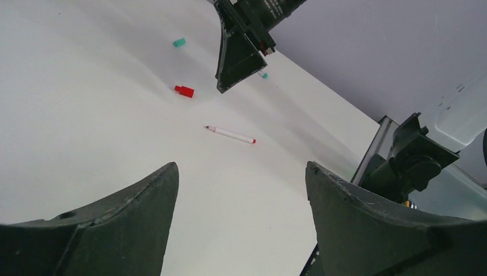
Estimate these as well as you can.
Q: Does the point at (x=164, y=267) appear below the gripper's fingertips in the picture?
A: yes
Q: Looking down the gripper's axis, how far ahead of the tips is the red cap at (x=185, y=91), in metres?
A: 0.268 m
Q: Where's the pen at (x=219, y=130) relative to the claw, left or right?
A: left
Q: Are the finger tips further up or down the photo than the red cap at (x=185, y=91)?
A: down
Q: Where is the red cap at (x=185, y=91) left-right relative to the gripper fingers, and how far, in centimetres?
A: 10.5 cm to the left
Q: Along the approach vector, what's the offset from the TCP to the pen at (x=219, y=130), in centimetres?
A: 19.4 cm
